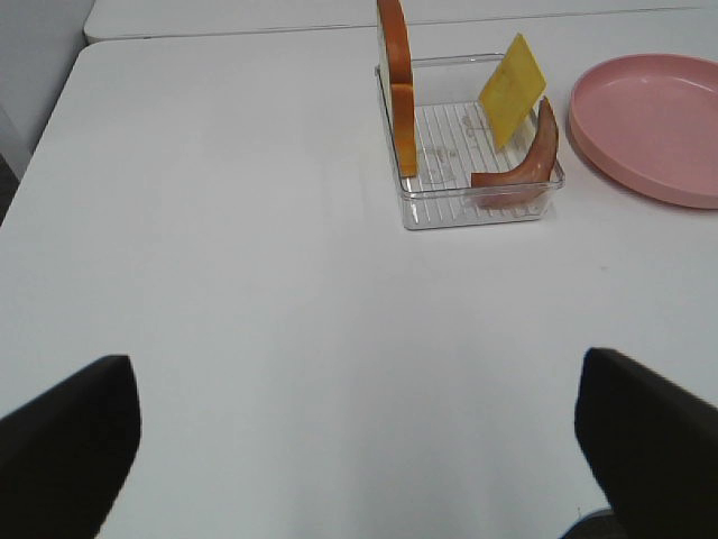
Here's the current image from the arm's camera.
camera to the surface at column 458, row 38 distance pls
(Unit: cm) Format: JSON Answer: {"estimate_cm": 67.5}
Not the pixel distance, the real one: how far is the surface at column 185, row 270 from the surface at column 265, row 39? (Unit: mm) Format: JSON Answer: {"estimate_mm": 354}
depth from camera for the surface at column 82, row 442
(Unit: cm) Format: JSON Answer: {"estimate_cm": 9.8}
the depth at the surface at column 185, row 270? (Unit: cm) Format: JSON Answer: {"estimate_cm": 45.3}
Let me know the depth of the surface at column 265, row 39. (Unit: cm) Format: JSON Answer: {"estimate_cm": 68.0}
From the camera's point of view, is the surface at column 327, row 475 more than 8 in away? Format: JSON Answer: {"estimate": true}
